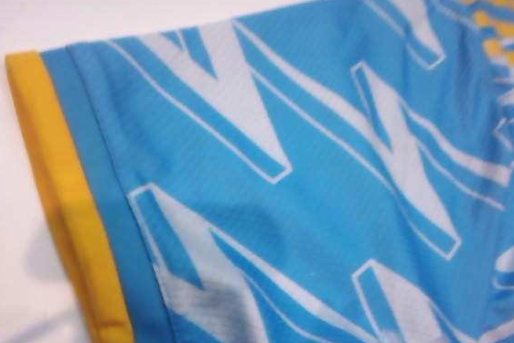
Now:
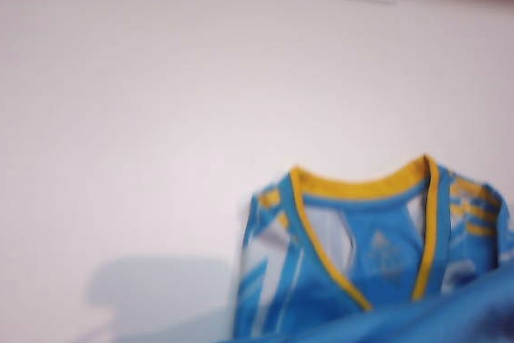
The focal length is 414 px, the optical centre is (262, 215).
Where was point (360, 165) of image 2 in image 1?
out of view
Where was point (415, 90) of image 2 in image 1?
out of view
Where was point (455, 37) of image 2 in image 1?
out of view
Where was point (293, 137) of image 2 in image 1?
out of view
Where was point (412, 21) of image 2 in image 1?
out of view
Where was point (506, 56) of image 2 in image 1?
out of view
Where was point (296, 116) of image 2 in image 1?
out of view
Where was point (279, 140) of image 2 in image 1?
out of view
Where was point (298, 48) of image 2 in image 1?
out of view
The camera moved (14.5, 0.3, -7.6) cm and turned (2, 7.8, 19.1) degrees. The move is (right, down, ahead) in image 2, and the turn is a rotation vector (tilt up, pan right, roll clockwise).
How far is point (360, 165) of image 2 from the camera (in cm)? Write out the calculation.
Match in image 1: out of view, so can't triangulate
Estimated depth ≈ 36.4 cm
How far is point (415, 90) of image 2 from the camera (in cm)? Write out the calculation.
Match in image 1: out of view, so can't triangulate
Estimated depth ≈ 43.6 cm
